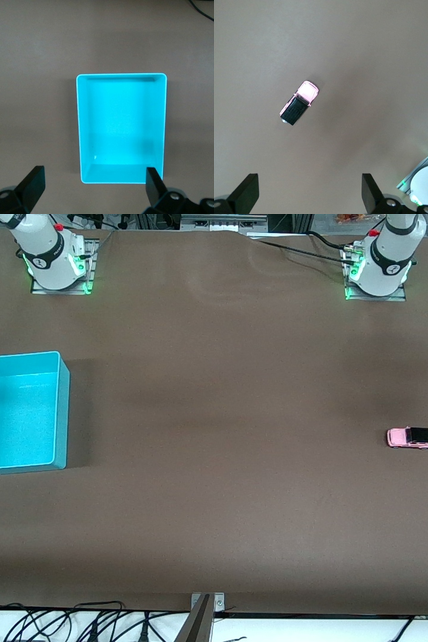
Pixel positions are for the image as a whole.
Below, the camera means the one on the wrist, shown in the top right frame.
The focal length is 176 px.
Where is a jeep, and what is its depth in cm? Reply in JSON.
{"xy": [299, 103], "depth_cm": 47.0}
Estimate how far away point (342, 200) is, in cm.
63.0
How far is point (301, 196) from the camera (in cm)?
60.7
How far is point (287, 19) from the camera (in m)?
0.443
